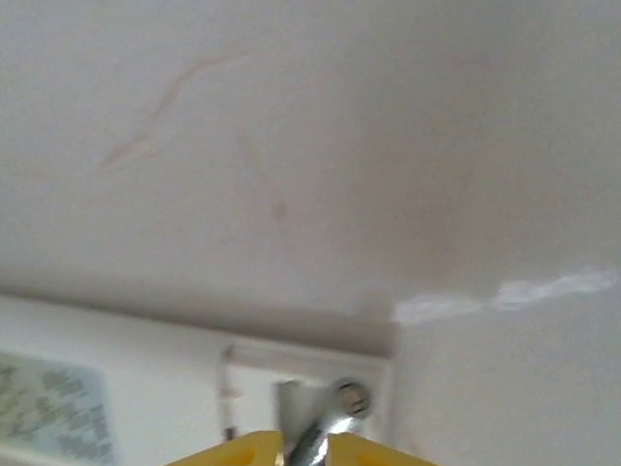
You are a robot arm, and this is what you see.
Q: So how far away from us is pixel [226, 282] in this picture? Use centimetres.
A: 13.0cm, roughly.
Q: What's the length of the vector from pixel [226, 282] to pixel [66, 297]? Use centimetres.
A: Roughly 5.0cm.
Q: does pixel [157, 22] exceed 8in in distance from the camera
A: No
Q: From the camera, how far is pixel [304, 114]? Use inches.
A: Somewhere near 4.4in.
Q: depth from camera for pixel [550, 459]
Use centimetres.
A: 12.5cm or so.
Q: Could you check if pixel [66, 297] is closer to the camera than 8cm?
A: No
